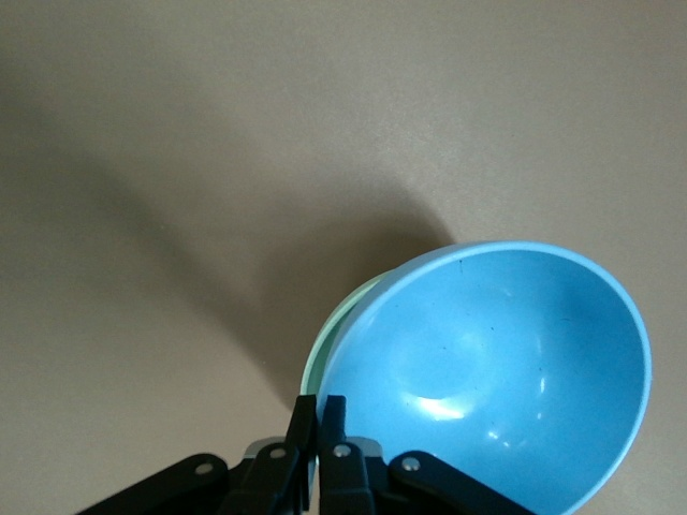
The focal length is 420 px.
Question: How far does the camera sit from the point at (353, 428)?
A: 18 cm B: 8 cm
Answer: A

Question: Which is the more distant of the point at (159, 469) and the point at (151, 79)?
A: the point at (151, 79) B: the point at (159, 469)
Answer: B

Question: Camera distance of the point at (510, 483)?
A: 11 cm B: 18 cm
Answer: B

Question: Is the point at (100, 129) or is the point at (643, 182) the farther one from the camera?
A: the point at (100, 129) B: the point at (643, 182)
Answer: B

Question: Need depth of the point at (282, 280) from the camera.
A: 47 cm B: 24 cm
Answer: B

